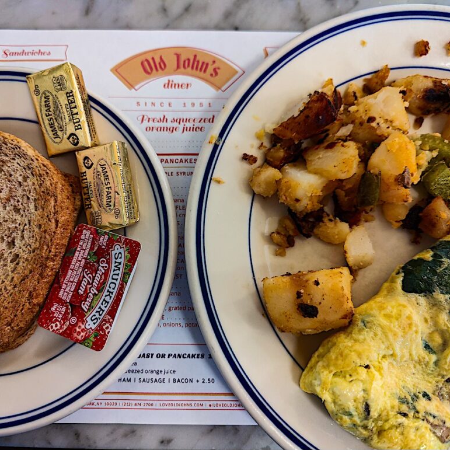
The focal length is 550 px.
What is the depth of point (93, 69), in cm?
30.6
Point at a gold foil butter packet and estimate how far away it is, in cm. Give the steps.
Position in the image: (63, 109)
Edge pixels: (51, 67), (75, 150)
Apparent span = √((75 - 51)² + (150 - 67)²) = 86 px
True span ≈ 4.0 cm
Distance from the camera = focal length × true span / apparent span = 550 × 4.0 / 86 = 25.6 cm
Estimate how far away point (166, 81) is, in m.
0.305
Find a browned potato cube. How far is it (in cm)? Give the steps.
Position in the image: (309, 300)
Edge pixels: (265, 304), (351, 297)
Apparent span = √((351 - 265)² + (304 - 297)²) = 86 px
True span ≈ 3.8 cm
Distance from the camera = focal length × true span / apparent span = 550 × 3.8 / 86 = 24.3 cm
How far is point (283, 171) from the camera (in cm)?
25.7
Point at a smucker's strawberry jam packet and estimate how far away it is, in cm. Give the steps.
Position in the image: (90, 286)
Edge pixels: (69, 339), (111, 233)
Apparent span = √((111 - 69)² + (339 - 233)²) = 114 px
True span ≈ 5.2 cm
Distance from the camera = focal length × true span / apparent span = 550 × 5.2 / 114 = 25.1 cm
